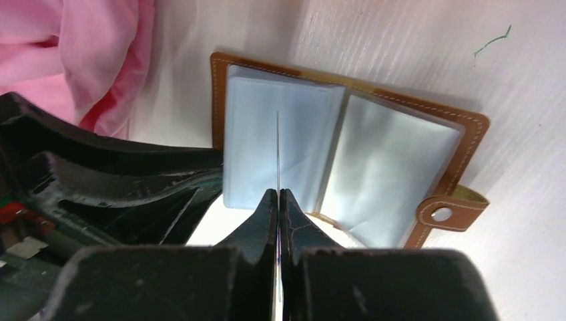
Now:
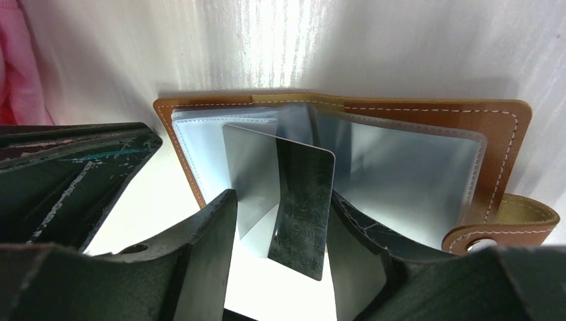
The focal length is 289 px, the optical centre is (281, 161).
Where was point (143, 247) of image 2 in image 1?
on the gripper
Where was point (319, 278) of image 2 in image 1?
hidden
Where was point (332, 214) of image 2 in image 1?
moved
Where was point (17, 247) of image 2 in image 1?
on the gripper
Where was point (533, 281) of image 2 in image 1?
on the gripper
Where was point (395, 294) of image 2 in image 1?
on the gripper
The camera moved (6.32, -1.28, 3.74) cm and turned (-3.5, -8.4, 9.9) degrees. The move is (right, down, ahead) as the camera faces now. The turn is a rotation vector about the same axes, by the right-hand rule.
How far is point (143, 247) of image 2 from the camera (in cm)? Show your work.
Same point in image 1: it moves with the camera, so can't triangulate
Estimated depth ≈ 7.7 cm
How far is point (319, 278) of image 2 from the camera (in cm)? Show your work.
Same point in image 1: hidden, so can't triangulate
Estimated depth ≈ 15.0 cm
